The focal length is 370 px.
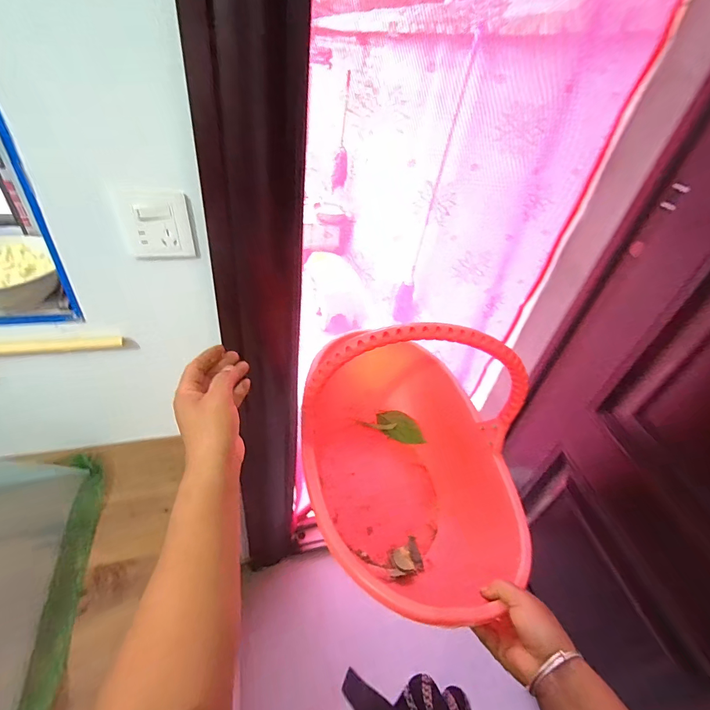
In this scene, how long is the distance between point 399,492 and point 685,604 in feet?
1.832

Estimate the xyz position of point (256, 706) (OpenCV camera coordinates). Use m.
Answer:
(-0.273, 0.977, 1.016)

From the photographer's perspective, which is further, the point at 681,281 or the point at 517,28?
the point at 517,28

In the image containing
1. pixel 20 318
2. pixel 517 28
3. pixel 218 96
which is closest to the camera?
pixel 218 96

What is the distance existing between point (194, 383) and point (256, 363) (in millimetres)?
323

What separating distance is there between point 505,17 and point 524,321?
49.82 inches

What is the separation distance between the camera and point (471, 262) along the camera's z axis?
3.349 ft

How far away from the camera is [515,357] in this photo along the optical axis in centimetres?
50.8

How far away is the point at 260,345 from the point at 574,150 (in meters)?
0.943

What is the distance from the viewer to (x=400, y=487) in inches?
27.57

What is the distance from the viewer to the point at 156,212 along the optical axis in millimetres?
488

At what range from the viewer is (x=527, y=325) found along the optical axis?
1.282 m

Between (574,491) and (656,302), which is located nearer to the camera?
(656,302)

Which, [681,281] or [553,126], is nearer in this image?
[681,281]

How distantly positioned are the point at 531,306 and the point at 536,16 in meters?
1.078

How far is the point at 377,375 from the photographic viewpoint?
2.648 ft

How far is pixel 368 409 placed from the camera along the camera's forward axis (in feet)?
2.659

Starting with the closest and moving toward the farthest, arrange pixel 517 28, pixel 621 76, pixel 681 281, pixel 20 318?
pixel 20 318 → pixel 681 281 → pixel 621 76 → pixel 517 28

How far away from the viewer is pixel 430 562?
1.916ft

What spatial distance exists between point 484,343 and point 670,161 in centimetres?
65.9

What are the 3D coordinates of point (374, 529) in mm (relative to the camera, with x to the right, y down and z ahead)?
(33, 295, 620)

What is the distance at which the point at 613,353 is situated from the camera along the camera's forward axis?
0.821m

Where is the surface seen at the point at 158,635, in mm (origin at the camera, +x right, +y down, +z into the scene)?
(-148, 212, 276)
